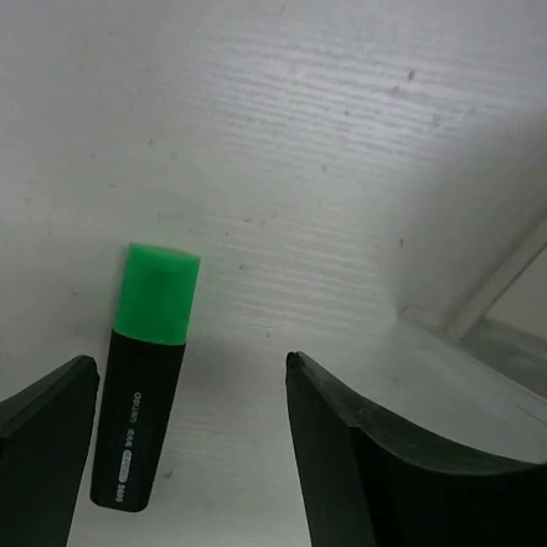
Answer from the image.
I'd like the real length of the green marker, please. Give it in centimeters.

10.2 centimetres

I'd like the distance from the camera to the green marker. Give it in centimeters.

18.1 centimetres

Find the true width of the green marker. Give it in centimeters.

2.6 centimetres

